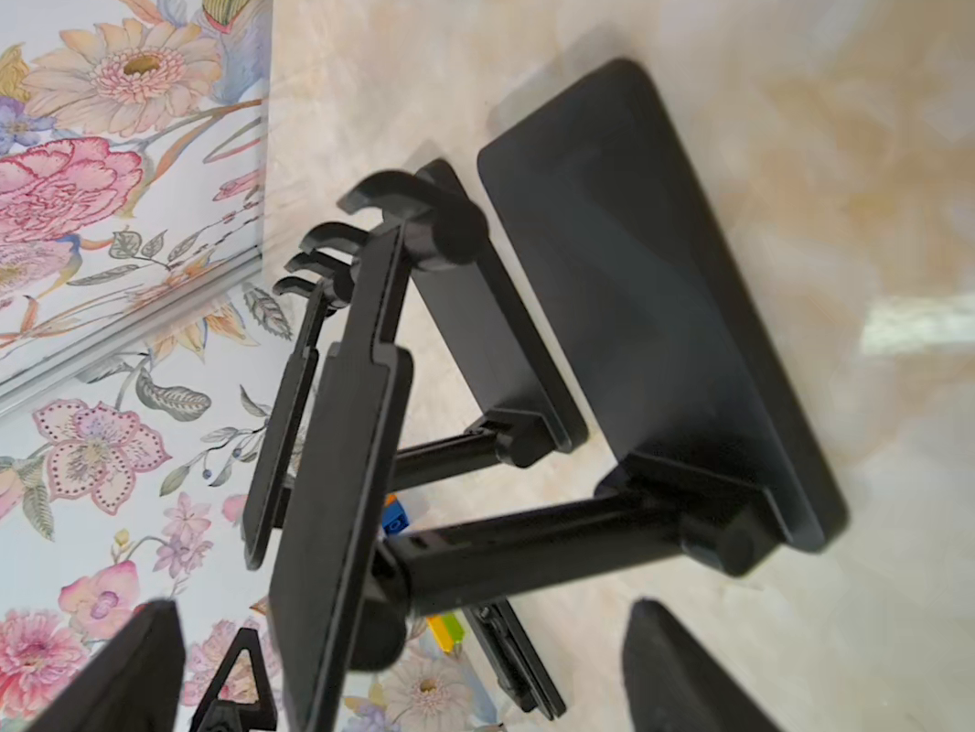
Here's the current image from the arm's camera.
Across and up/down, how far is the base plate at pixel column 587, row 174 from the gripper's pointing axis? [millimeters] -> right 41 and up 48
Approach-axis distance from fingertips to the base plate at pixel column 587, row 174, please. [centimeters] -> 7.8
